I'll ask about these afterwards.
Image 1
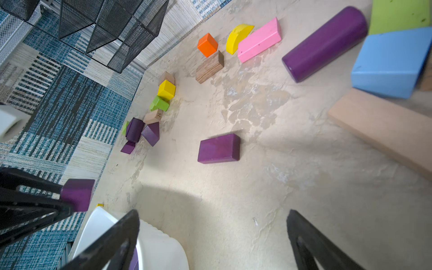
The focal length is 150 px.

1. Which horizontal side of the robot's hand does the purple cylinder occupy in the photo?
Right.
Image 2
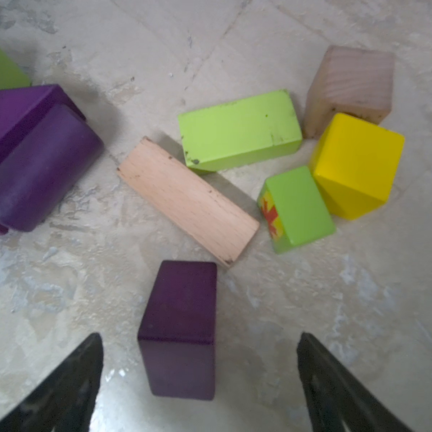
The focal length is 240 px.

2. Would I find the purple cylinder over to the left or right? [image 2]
Left.
